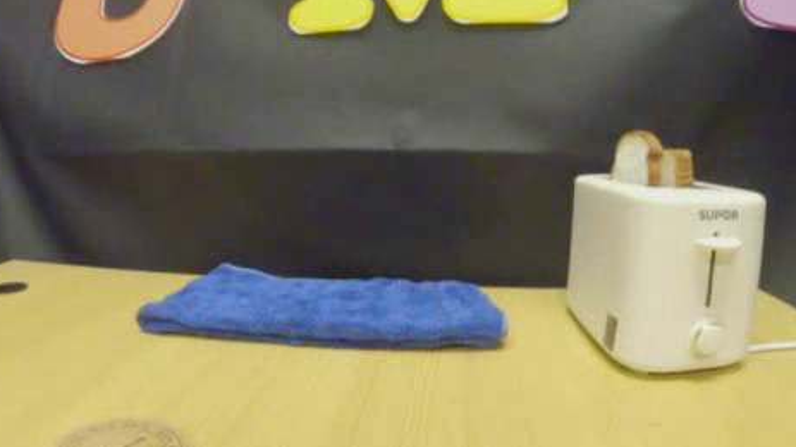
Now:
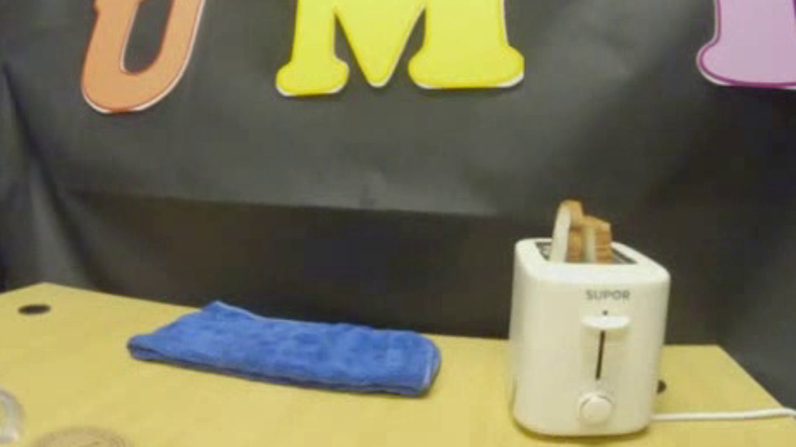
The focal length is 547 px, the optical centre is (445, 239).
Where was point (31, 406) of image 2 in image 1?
[36, 402]
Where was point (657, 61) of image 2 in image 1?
[701, 1]
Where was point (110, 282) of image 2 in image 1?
[89, 254]
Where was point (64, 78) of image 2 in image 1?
[34, 30]
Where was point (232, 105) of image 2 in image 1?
[236, 48]
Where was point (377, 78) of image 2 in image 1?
[407, 13]
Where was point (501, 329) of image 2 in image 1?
[551, 272]
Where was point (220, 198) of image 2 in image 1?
[224, 148]
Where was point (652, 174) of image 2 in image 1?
[698, 112]
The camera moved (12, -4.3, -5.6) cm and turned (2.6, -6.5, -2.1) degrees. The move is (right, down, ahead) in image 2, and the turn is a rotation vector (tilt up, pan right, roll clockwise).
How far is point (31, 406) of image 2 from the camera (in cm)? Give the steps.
Same point in image 1: (36, 402)
Lens distortion: too large to triangulate
Estimated depth ≈ 38.5 cm
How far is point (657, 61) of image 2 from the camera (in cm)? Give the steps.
Same point in image 1: (701, 1)
Lens distortion: too large to triangulate
Estimated depth ≈ 55.4 cm
